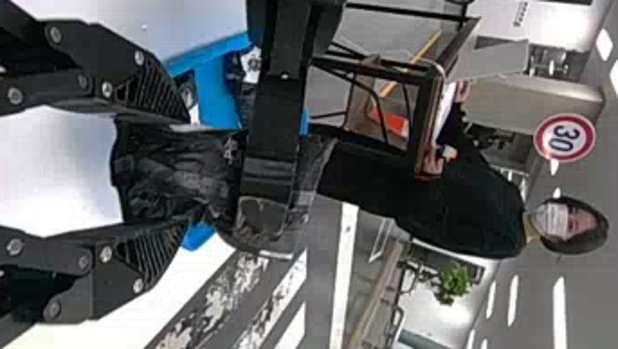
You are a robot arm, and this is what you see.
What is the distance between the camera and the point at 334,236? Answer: ~427.2 centimetres
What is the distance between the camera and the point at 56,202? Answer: ~39.2 centimetres
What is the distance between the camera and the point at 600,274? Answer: ~405.7 centimetres
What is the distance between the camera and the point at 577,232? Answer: ~135.0 centimetres
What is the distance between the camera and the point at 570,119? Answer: ~317.2 centimetres
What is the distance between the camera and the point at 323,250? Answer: ~401.5 centimetres
